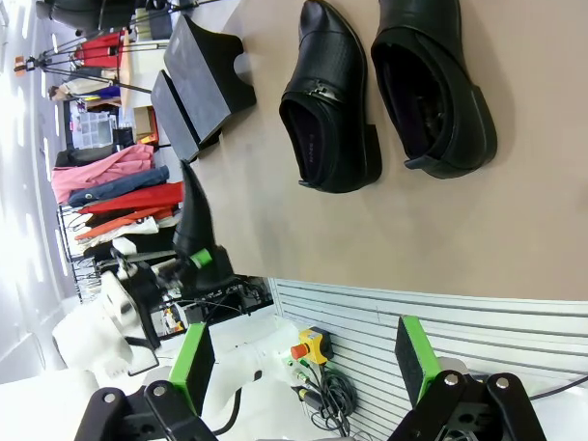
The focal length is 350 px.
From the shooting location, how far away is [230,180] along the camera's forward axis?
87.6 cm

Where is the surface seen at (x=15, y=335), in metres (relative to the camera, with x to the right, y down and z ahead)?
(-3.454, 1.399, 3.199)

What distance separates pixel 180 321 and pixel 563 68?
11.479 feet

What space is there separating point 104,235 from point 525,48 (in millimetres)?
2066

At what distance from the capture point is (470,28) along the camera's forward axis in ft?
0.897

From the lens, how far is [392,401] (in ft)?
2.375

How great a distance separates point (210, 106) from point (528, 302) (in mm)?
680

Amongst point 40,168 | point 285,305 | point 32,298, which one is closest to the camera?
point 285,305

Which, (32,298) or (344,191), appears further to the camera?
(32,298)

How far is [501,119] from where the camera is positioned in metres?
0.277

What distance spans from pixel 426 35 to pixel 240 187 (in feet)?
2.081

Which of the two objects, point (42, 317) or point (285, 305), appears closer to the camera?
point (285, 305)

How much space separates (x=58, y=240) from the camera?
17.630 feet

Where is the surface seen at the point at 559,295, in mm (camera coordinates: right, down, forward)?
(248, 69, 257)

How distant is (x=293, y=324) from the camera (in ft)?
3.500

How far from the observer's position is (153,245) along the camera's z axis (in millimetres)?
1988

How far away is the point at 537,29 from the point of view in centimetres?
21.7

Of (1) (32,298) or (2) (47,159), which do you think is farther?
(2) (47,159)

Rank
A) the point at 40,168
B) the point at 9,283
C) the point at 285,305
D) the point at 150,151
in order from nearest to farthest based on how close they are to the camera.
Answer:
the point at 285,305, the point at 150,151, the point at 9,283, the point at 40,168

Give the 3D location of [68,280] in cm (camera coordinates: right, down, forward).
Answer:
(-410.1, 106.5, 540.0)

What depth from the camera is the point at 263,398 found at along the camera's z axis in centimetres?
113.0

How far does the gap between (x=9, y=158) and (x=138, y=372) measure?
4.767 meters

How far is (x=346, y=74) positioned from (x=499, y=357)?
0.476 m
